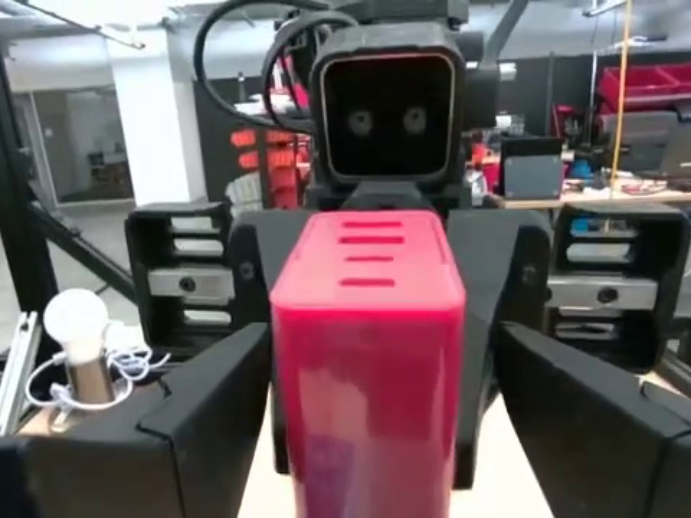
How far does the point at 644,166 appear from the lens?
2.58 m

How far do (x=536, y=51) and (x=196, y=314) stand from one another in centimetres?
501.1

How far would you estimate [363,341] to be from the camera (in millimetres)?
67

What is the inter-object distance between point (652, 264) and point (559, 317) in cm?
3.4

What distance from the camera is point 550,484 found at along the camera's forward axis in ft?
0.27

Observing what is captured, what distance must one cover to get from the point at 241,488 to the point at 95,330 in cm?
45.9

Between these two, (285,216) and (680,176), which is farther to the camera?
(680,176)

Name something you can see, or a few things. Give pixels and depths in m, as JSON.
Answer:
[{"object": "block", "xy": [367, 359], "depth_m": 0.068}]

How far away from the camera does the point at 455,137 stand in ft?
0.53

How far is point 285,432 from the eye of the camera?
7.8cm

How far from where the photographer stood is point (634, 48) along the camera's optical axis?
4.37 m

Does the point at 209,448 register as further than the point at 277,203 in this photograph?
No

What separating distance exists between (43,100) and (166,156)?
130.8cm

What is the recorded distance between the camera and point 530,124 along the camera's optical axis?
14.827 ft

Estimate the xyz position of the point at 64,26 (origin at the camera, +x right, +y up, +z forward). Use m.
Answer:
(-2.806, 2.316, 4.538)

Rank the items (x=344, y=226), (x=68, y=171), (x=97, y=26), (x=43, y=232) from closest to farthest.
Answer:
(x=344, y=226) < (x=43, y=232) < (x=97, y=26) < (x=68, y=171)

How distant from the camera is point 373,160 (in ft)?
0.56

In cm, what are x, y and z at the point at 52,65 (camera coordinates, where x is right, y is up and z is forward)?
(-296.4, 195.7, 460.3)
